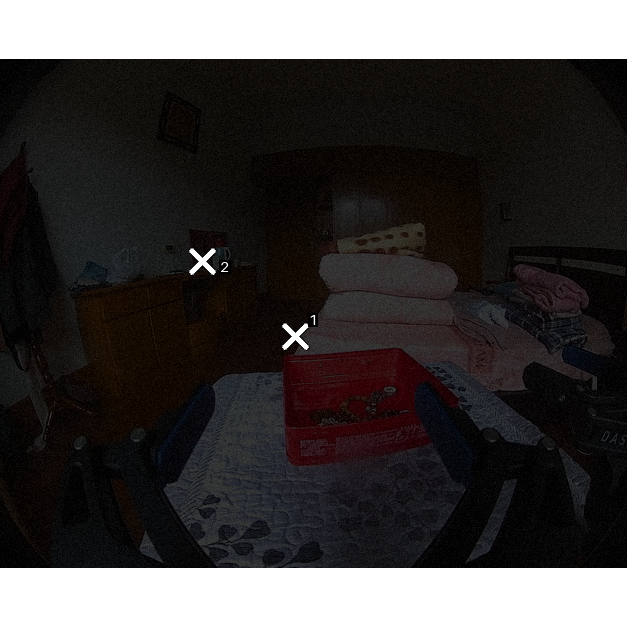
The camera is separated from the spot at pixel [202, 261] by 2.57 metres.
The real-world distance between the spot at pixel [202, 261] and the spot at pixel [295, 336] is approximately 1.39 metres.
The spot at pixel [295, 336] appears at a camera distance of 2.41 metres.
